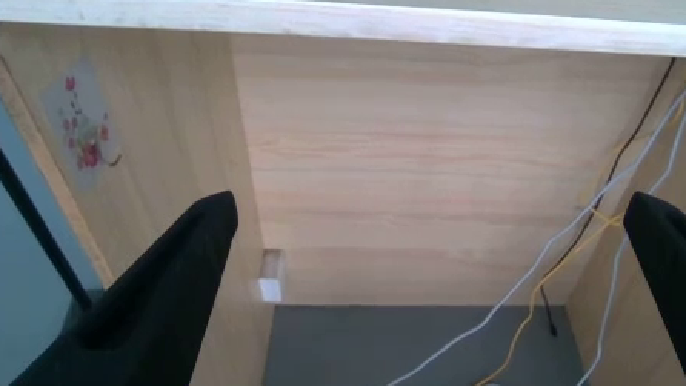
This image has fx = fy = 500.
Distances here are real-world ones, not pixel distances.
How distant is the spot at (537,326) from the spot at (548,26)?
104.5 centimetres
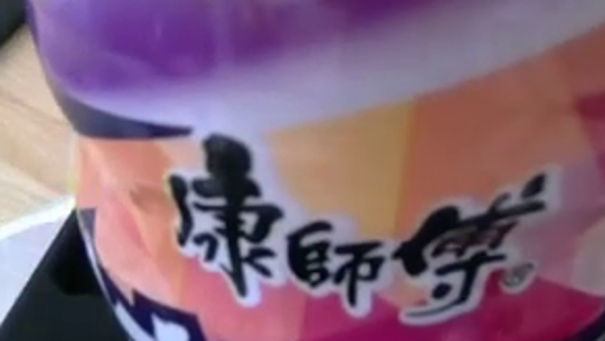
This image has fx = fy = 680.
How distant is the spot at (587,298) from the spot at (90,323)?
5.4 centimetres
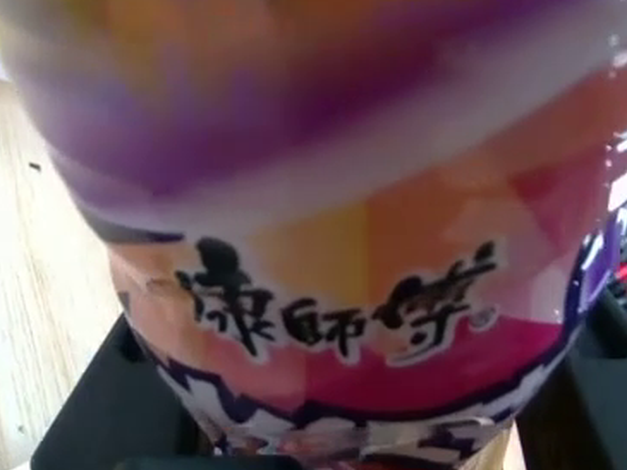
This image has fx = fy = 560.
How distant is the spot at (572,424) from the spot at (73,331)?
19.3 centimetres
